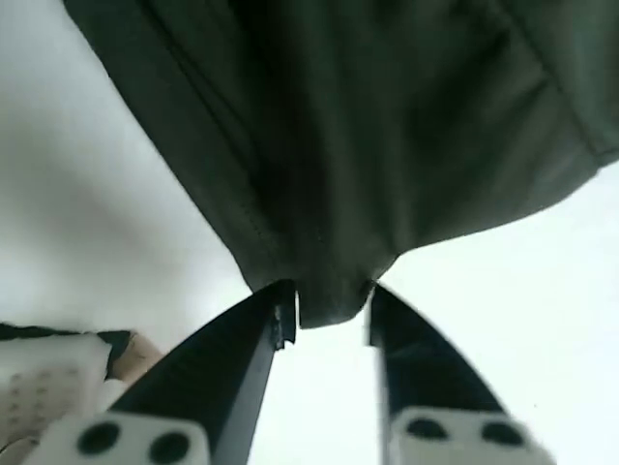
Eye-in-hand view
The distance between the camera and the spot at (415, 146) comes out to 0.129 meters.
The distance between the camera and the spot at (575, 95) comes out to 0.119 meters.
The distance between the camera and the spot at (482, 265) comes out to 0.146 meters.
The distance between the camera and the spot at (502, 443) comes out to 0.071 meters.
The distance between the camera and the spot at (34, 203) comes out to 0.145 meters.
The distance between the camera and the spot at (394, 139) comes out to 0.128 meters.
The picture puts the spot at (311, 212) at a depth of 0.137 meters.
